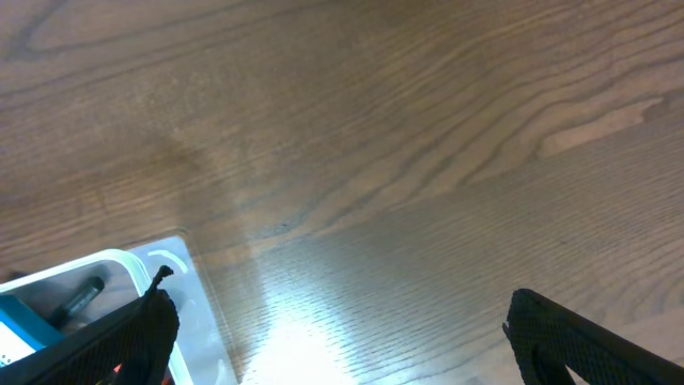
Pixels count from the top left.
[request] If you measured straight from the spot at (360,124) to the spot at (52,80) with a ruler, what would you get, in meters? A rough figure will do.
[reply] Approximately 0.28 meters.
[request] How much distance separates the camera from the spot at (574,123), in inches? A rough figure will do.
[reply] Somewhere near 12 inches.
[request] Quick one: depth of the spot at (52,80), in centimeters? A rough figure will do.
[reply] That's 31 centimeters.
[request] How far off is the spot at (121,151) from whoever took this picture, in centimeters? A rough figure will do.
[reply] 31 centimeters from the camera.
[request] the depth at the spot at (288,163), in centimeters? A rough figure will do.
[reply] 32 centimeters from the camera.
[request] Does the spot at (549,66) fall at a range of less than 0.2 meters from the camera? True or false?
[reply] False.
